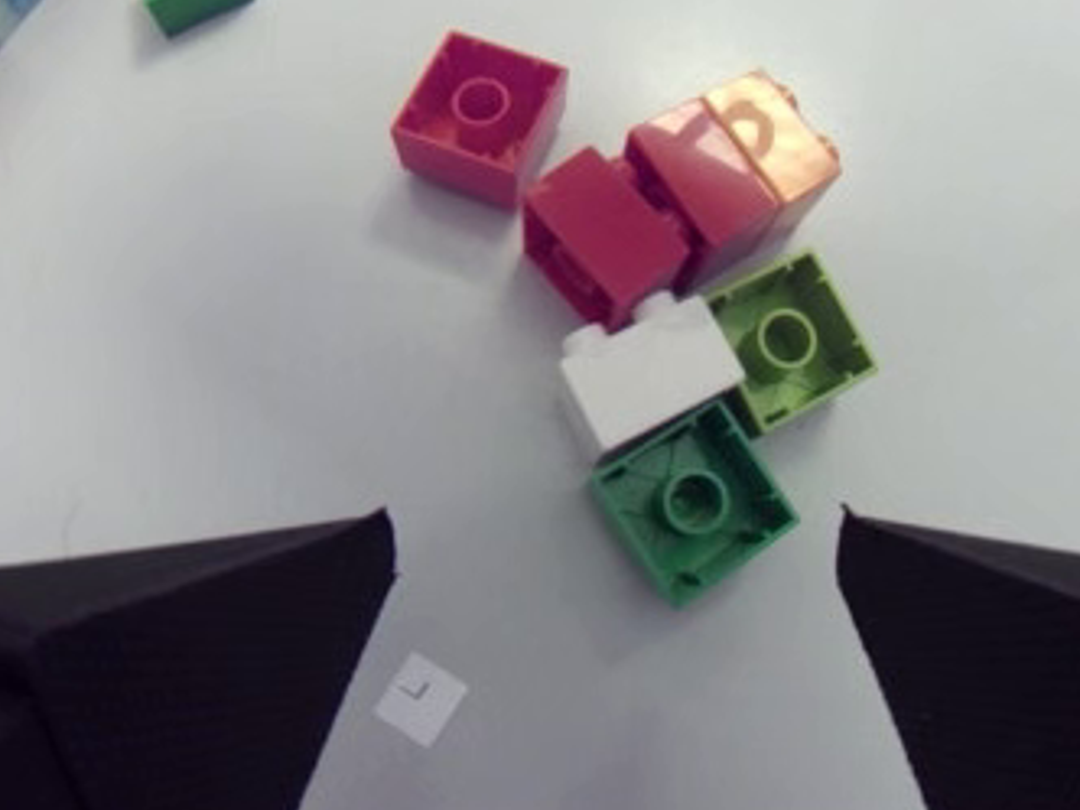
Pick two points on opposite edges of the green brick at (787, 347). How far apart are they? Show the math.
True size ~ 3.2 cm
Opposite edges: (752, 278), (815, 403)
Size in the image = sqrt((815 - 752)**2 + (403 - 278)**2) = 140 px
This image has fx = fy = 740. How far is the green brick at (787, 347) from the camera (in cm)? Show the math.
Distance from the camera = focal length * true size / size in the image = 740 * 3.2 / 140 = 16.9 cm
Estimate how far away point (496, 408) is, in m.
0.17
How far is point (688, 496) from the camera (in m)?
0.15
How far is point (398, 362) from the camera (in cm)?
16.7
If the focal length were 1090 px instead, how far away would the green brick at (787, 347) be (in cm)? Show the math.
Distance from the camera = focal length * true size / size in the image = 1090 * 3.2 / 140 = 24.9 cm
